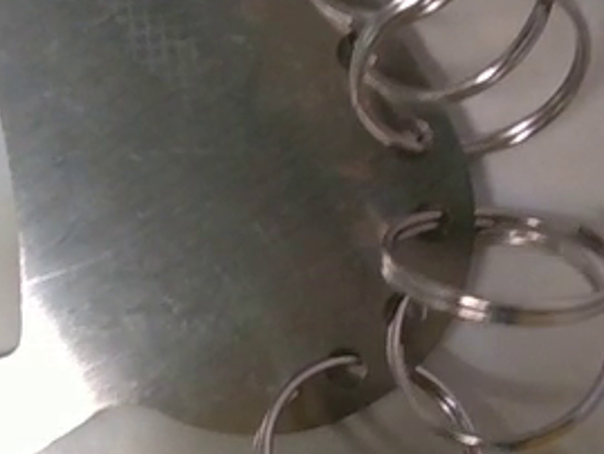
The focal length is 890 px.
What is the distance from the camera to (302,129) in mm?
92

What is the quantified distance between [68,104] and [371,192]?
32mm

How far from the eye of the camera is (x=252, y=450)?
9.3 cm

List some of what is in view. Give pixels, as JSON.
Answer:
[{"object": "keyring", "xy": [468, 59]}]

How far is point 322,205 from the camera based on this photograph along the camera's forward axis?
3.61 inches

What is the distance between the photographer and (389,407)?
0.092 m

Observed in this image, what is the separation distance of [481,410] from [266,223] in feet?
0.098

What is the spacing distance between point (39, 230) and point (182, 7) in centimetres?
2.7

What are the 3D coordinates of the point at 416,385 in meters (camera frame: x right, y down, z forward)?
(0.012, 0.017, 0.092)

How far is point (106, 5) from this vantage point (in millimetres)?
92

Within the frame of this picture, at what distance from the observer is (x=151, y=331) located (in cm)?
9.3

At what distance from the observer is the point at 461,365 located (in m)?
0.091

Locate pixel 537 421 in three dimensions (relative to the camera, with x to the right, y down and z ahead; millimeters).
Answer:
(25, 21, 91)

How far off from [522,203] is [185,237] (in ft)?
0.114

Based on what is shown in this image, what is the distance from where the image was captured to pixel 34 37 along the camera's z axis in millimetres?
93
